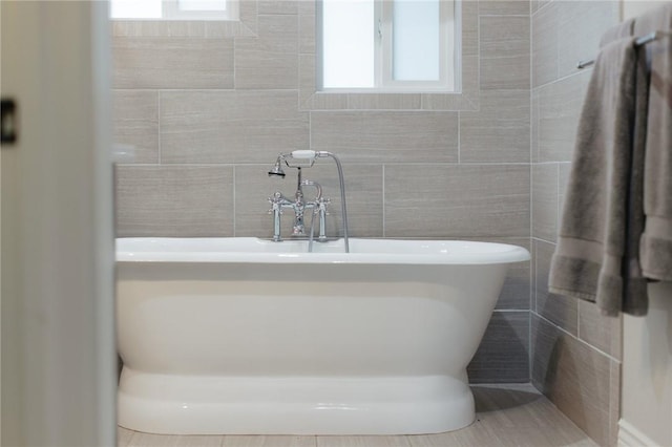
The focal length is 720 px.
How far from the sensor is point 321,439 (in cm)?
250

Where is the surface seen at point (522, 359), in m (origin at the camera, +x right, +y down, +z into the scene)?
(0.84, 0.61, 3.23)

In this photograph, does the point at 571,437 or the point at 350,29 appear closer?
the point at 571,437

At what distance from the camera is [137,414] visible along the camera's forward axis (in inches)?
101

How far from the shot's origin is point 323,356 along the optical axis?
8.30 ft

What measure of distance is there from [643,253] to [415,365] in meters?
1.05

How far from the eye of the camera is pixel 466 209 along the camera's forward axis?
320cm

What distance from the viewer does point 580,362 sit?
8.63 feet

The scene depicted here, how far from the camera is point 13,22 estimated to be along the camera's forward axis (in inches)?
9.0

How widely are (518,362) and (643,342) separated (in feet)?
3.76

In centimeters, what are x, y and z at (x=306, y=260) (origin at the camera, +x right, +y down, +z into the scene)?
(-10, 12, 240)

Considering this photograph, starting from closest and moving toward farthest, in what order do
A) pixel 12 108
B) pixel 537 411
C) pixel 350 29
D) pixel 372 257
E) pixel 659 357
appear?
pixel 12 108 < pixel 659 357 < pixel 372 257 < pixel 537 411 < pixel 350 29

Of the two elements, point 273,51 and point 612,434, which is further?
point 273,51

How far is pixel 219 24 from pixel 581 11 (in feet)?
4.91

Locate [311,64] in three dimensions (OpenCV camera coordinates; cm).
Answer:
(-11, -70, 316)

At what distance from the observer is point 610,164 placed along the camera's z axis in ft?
5.90

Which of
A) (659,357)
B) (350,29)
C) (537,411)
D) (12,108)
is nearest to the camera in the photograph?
(12,108)

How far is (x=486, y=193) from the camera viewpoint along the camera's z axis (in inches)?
127

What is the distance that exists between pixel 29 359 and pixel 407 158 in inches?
118

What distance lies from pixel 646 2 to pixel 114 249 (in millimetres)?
2195

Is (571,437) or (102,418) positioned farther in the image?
(571,437)

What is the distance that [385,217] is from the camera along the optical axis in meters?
3.20

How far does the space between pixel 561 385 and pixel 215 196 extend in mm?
1645
